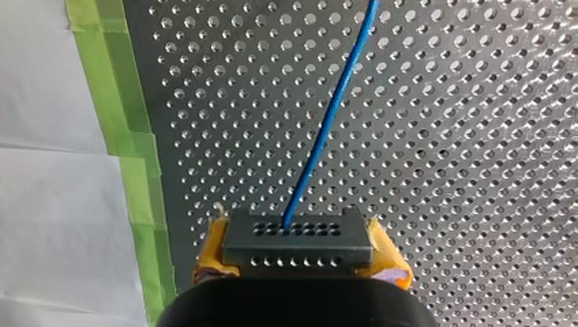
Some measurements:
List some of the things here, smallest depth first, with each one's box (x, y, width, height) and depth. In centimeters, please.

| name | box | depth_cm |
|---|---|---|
| green tape strip | [67, 0, 109, 326] | 35.7 |
| white paper sheet | [0, 0, 106, 154] | 39.0 |
| white paper sheet | [0, 149, 147, 178] | 49.7 |

